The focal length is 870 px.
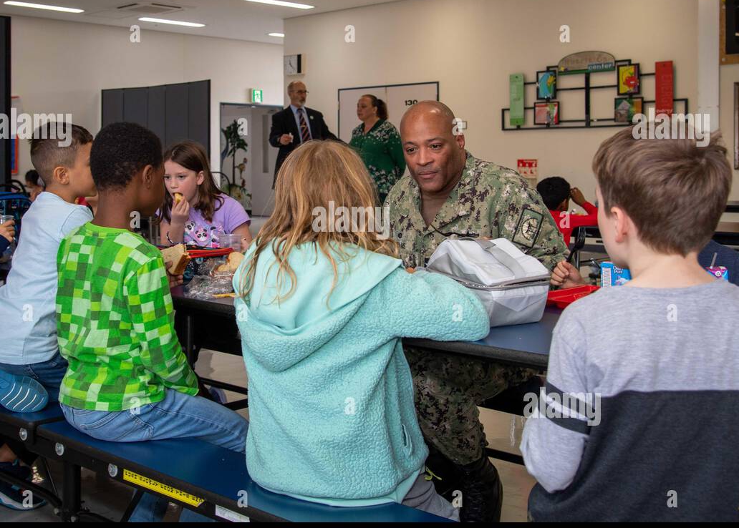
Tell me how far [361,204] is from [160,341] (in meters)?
0.73

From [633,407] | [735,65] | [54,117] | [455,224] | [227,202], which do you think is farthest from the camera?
[54,117]

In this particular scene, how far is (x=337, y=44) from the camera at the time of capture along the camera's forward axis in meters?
12.4

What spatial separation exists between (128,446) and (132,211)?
619 mm

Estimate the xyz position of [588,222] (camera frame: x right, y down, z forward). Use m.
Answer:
(1.39, -0.27, 5.55)

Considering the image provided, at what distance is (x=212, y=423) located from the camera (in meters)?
2.32

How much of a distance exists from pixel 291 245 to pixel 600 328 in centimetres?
68

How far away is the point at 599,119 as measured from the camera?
9640 mm

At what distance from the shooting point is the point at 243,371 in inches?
186

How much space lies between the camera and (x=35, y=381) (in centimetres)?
257

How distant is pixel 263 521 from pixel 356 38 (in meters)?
11.0

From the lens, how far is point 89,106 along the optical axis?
563 inches

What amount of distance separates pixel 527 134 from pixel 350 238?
348 inches

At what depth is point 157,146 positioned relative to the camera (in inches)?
93.4

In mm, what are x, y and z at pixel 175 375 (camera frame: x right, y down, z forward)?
(-513, 295, 2284)

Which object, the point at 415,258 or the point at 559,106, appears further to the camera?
the point at 559,106

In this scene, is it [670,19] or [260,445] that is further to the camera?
[670,19]

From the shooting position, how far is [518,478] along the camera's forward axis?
321 cm

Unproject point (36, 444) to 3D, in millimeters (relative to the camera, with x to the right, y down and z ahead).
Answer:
(-933, 507, 2424)

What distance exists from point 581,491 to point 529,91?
9.24 meters

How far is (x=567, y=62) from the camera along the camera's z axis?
9.83m

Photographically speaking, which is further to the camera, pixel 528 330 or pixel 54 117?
pixel 54 117

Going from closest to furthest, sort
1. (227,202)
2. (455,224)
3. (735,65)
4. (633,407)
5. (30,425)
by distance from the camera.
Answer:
(633,407) < (30,425) < (455,224) < (227,202) < (735,65)
